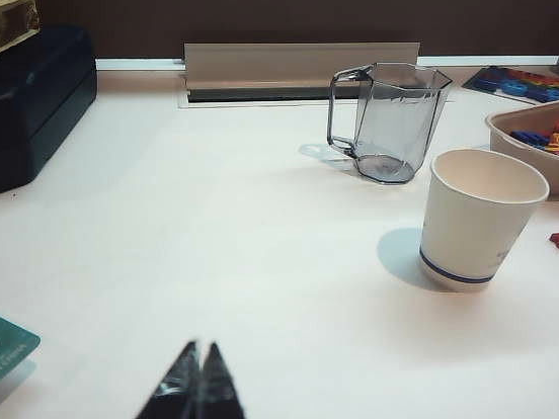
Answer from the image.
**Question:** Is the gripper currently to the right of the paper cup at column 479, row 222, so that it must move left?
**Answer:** no

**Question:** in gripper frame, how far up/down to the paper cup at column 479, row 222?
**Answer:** 8.9 centimeters down

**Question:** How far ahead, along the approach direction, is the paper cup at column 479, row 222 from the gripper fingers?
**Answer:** about 18.1 centimeters

